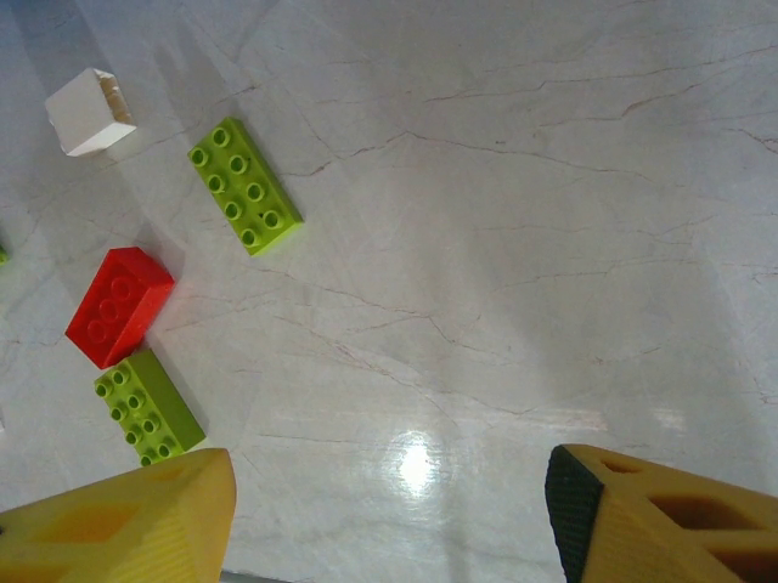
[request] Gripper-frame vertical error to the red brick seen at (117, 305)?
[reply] It's 4.7 centimetres down.
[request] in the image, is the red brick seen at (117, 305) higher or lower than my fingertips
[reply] In the image, the red brick seen at (117, 305) appears higher than the fingertips.
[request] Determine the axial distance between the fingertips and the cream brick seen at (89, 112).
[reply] Estimated 19.7 centimetres.
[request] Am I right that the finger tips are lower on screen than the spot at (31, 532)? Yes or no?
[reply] No.
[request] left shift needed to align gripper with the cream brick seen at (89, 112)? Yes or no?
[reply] yes
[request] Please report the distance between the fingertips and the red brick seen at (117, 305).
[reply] 22.2 centimetres away.
